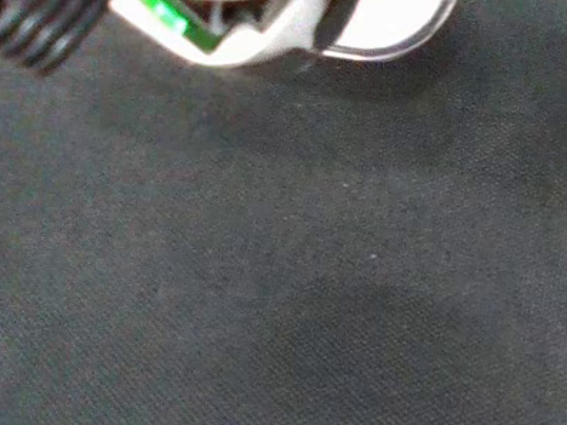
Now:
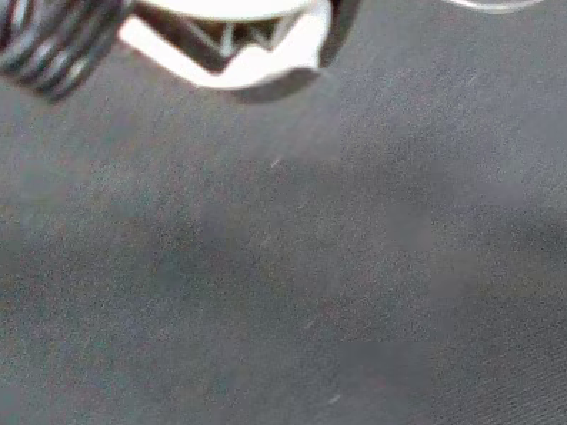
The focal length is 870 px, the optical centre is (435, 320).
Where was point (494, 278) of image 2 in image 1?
[546, 132]
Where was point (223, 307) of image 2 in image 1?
[256, 170]
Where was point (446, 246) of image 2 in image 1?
[493, 101]
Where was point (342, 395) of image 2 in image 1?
[379, 254]
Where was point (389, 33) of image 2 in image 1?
out of view
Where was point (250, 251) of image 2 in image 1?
[285, 114]
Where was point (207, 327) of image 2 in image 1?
[240, 190]
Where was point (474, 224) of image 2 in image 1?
[525, 77]
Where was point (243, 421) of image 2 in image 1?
[276, 281]
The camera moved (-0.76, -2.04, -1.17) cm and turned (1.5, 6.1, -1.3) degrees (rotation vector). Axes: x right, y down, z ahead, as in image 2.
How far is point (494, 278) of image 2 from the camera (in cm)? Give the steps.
In image 1: (546, 132)
Lens distortion: small
Corrected for the turn = (546, 132) rotated by (-1.5, -6.1, 1.3) degrees = (456, 159)
Shift in y = 159 - 278 = -119 px
Pixels from centre = 159 - 320 = -161 px
Depth = (focal length × move down - pixels from centre × move ahead) / shift = (870 × (-2.04) - (-161) × (-1.17)) / (-119) = (-1774.8 - 188.37) / (-119) = -1963.17 / (-119) = 16.5 cm
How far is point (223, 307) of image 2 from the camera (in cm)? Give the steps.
In image 1: (256, 170)
Lens distortion: small
Corrected for the turn = (256, 170) rotated by (-1.5, -6.1, 1.3) degrees = (161, 184)
Shift in y = 184 - 307 = -123 px
Pixels from centre = 184 - 320 = -136 px
Depth = (focal length × move down - pixels from centre × move ahead) / shift = (870 × (-2.04) - (-136) × (-1.17)) / (-123) = (-1774.8 - 159.12) / (-123) = -1933.92 / (-123) = 15.7 cm
